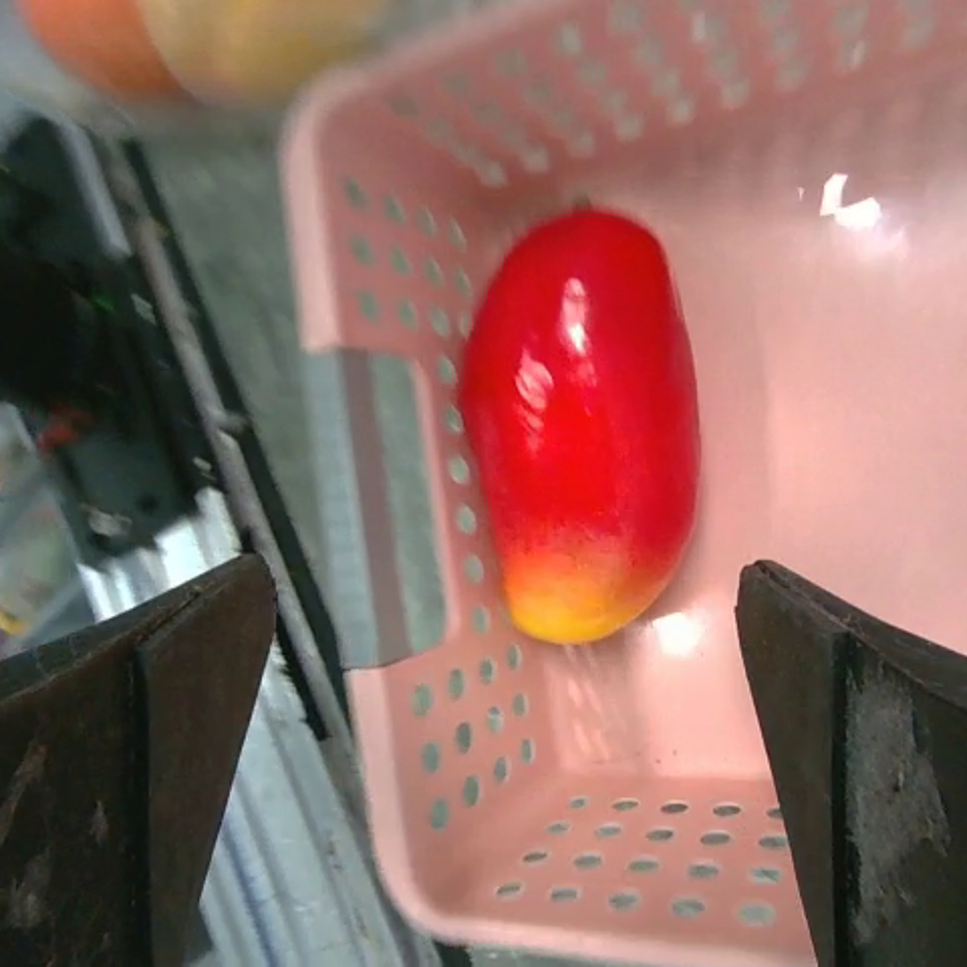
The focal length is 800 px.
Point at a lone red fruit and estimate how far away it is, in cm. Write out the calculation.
Position in the image: (581, 424)
Opposite edges: (538, 226), (632, 618)
Apparent size = √((632 − 538)² + (618 − 226)²) = 403 px
Physical size ≈ 11.1 cm
Depth = focal length × physical size / apparent size = 800 × 11.1 / 403 = 22.0 cm
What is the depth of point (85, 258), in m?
0.343
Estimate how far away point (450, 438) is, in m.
0.225
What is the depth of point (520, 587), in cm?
22.4
